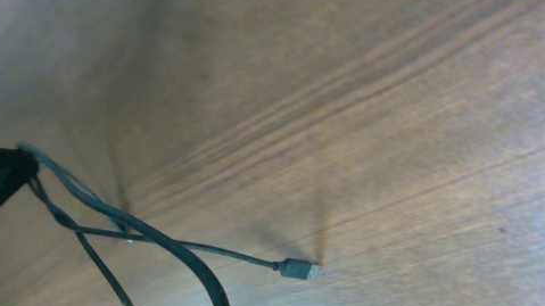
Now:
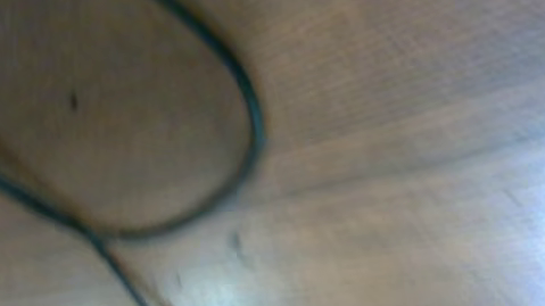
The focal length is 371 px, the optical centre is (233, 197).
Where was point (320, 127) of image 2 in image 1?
[327, 65]
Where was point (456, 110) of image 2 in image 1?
[387, 44]
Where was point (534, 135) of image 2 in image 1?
[424, 49]
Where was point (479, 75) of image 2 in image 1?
[393, 26]
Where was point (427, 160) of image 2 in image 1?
[379, 72]
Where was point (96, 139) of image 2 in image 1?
[214, 96]
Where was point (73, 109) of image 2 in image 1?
[204, 81]
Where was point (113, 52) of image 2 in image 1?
[227, 48]
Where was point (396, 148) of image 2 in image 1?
[364, 68]
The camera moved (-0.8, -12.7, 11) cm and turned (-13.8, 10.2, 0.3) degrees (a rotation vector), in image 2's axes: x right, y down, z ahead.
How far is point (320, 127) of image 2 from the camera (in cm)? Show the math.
In image 1: (327, 65)
Lens distortion: small
With the camera's turn undone = (327, 65) rotated by (13.8, -10.2, -0.3) degrees = (265, -42)
Disparity in y = -42 - 127 = -169 px
Pixels from centre = -42 - 197 = -239 px
Depth = (focal length × move down - pixels from centre × move ahead) / disparity = (371 × (-12.7) - (-239) × 11) / (-169) = (-4711.7 - (-2629)) / (-169) = -2082.7 / (-169) = 12.3 cm
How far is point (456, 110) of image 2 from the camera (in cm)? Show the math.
In image 1: (387, 44)
Lens distortion: small
With the camera's turn undone = (387, 44) rotated by (13.8, -10.2, -0.3) degrees = (328, -62)
Disparity in y = -62 - 110 = -172 px
Pixels from centre = -62 - 197 = -259 px
Depth = (focal length × move down - pixels from centre × move ahead) / disparity = (371 × (-12.7) - (-259) × 11) / (-172) = (-4711.7 - (-2849)) / (-172) = -1862.7 / (-172) = 10.8 cm
